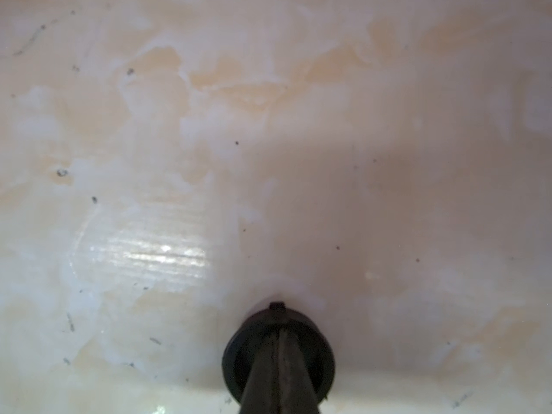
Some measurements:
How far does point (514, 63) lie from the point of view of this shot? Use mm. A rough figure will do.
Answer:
80
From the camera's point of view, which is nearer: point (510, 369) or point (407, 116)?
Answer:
point (407, 116)
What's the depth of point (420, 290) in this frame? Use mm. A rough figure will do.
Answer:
98
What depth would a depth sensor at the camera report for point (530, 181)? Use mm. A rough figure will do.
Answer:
88
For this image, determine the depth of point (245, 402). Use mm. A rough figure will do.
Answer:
70
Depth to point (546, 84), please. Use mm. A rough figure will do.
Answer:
81
